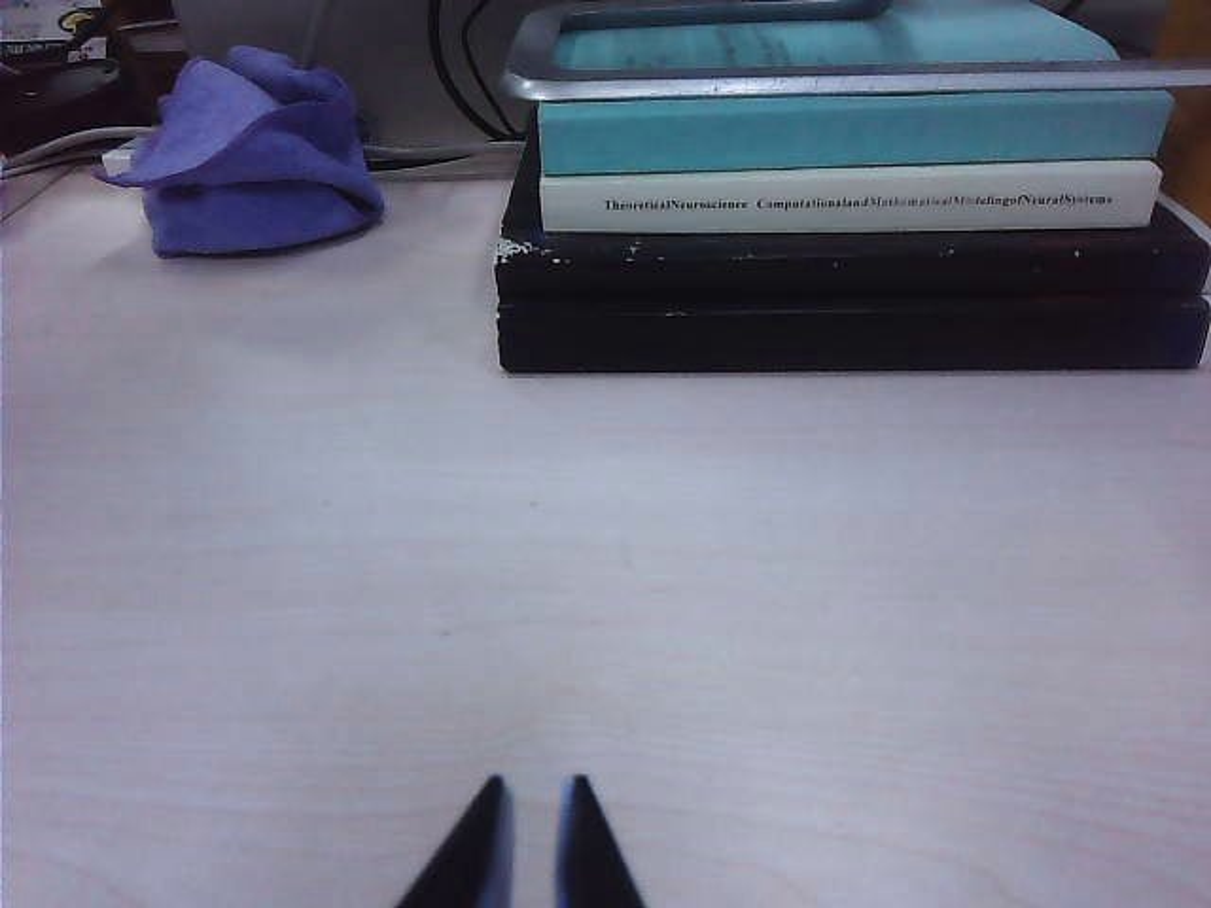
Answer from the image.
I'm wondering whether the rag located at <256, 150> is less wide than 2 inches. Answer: no
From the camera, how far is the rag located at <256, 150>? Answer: 44.2 centimetres
